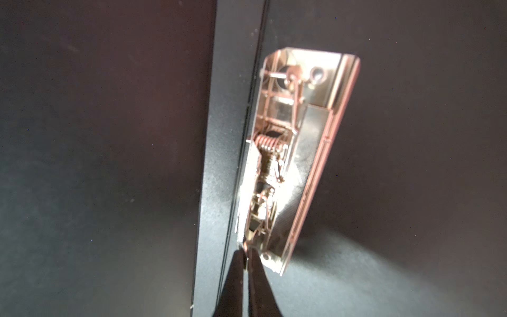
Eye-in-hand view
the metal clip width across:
34 mm
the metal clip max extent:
90 mm
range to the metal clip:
64 mm
